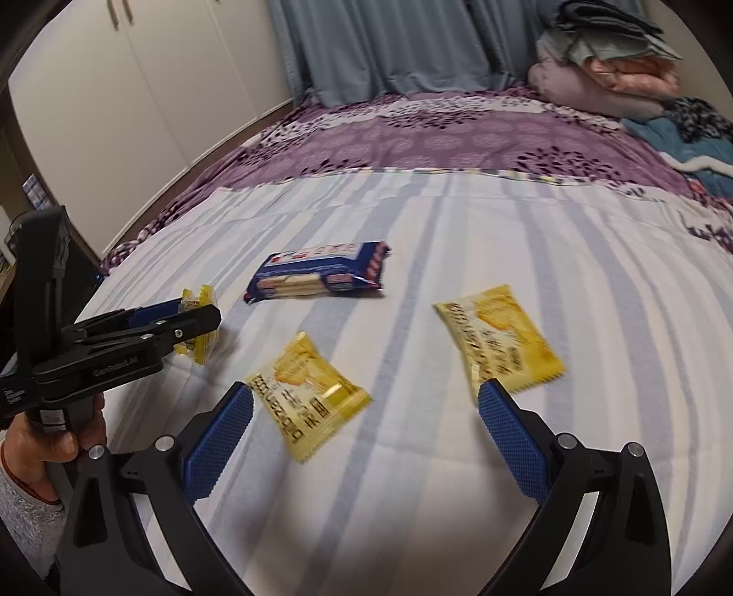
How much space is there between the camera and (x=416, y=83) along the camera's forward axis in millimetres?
990

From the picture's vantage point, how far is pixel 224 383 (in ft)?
0.595

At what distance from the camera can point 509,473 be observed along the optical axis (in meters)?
0.103

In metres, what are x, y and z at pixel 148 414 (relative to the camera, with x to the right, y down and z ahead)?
(-0.187, 0.097, 0.175)

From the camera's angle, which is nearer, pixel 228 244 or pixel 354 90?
pixel 228 244

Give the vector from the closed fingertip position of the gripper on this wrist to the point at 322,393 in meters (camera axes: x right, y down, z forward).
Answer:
(-0.025, 0.013, 0.019)

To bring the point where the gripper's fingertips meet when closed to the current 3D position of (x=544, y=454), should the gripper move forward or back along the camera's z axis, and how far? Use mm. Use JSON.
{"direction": "back", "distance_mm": 69}

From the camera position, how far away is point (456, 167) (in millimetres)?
485

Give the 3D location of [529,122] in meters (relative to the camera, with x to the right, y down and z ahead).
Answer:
(0.485, -0.533, 0.603)

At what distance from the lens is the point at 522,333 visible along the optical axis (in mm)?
142

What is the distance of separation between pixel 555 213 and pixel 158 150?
1026 millimetres

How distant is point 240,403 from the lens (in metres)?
0.099

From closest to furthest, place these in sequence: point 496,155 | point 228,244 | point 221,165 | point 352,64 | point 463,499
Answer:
point 463,499, point 228,244, point 496,155, point 221,165, point 352,64

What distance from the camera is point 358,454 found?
13.1 cm

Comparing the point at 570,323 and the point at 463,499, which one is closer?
the point at 463,499

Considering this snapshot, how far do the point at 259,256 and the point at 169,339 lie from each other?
0.180 meters

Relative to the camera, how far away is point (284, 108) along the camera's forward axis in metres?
1.096

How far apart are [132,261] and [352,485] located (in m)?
0.656

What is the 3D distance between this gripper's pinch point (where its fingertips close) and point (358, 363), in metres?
0.040

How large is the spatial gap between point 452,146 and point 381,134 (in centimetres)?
23.4

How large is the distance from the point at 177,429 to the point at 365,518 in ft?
0.495

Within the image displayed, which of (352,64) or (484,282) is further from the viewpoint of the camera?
(352,64)

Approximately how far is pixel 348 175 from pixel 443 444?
1.751ft

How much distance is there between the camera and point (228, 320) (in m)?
0.230

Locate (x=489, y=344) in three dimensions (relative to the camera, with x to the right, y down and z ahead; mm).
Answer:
(68, 23, 142)

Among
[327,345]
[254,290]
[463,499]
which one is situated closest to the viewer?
[463,499]

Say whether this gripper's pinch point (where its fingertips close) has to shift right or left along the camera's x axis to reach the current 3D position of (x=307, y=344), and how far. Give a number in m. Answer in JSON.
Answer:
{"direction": "left", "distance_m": 0.039}
